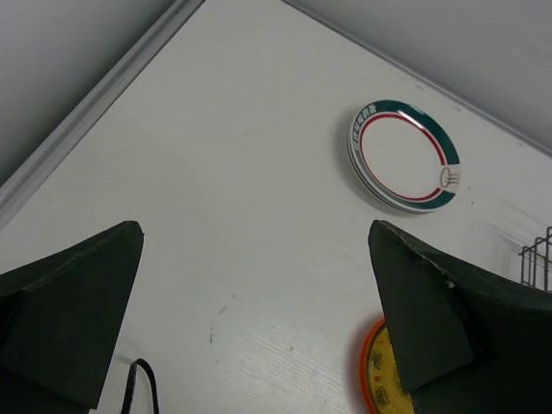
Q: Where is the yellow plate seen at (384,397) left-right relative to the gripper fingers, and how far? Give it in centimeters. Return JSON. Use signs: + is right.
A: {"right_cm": 13.7}
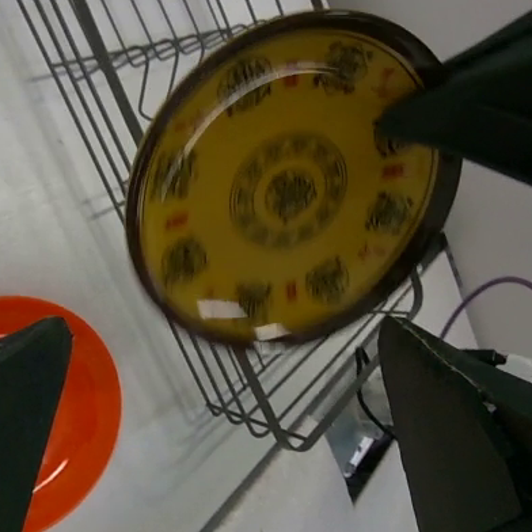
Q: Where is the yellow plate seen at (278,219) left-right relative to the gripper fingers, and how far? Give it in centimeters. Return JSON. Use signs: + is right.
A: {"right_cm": 2.3}
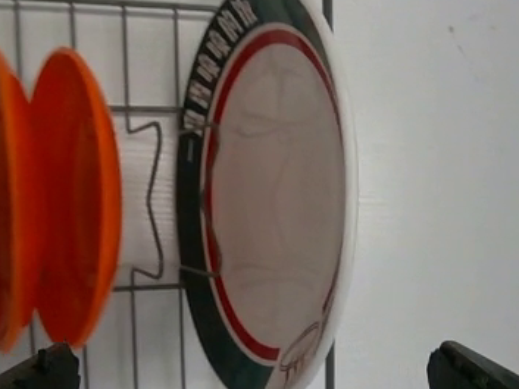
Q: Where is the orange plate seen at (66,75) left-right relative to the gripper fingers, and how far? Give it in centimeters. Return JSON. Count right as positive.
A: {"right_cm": -8.5}
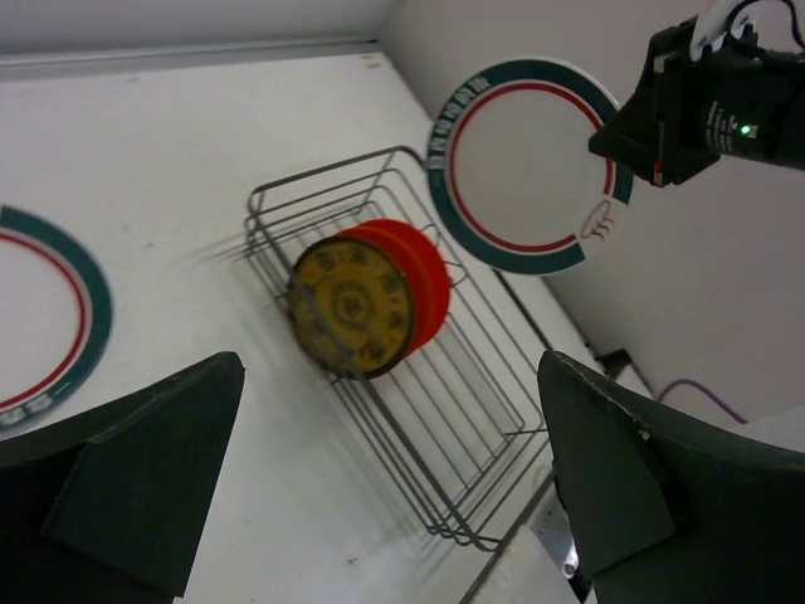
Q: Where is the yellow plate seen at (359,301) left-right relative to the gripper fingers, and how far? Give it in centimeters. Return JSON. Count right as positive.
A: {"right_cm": -4.2}
